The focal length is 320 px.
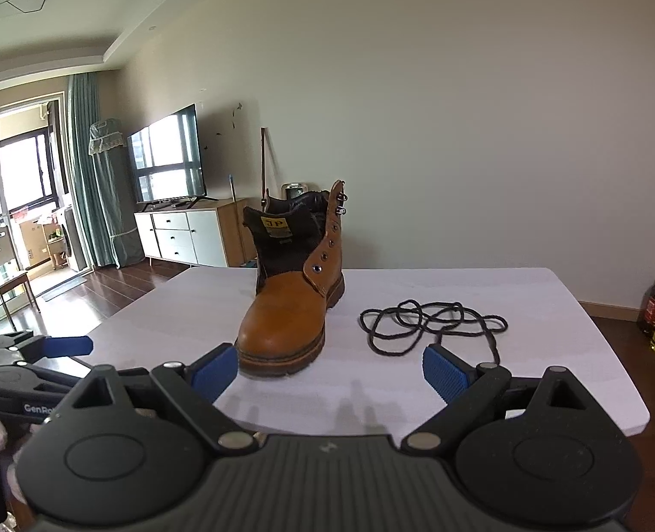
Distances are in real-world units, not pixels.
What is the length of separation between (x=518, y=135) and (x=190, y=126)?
2.131 meters

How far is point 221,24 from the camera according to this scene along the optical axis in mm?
1791

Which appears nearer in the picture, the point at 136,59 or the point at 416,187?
the point at 416,187

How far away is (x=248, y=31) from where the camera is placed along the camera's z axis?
1.718 meters

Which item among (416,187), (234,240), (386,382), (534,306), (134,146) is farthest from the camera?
(134,146)

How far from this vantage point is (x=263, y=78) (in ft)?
5.975

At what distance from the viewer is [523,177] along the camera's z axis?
4.252ft

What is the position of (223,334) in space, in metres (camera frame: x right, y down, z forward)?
(-0.147, 0.097, 0.430)

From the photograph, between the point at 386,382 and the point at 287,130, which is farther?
the point at 287,130

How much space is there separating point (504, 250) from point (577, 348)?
4.493ft

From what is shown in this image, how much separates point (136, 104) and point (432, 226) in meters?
3.101

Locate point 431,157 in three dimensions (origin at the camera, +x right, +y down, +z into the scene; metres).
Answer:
(0.528, -0.554, 1.519)

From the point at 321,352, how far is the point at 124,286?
282.1 cm

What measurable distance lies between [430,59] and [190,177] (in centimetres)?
186.4

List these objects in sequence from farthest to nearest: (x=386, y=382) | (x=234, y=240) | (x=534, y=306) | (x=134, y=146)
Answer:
(x=134, y=146) → (x=234, y=240) → (x=534, y=306) → (x=386, y=382)

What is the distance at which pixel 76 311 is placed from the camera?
2.129 metres

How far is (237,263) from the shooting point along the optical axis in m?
2.249

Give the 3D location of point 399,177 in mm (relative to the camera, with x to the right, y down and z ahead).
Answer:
(386, -475, 1651)

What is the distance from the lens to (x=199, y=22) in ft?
6.147

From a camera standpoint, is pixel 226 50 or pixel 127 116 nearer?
pixel 226 50

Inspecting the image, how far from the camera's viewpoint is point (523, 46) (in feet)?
3.343

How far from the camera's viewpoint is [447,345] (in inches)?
13.52

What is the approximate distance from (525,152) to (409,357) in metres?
1.395
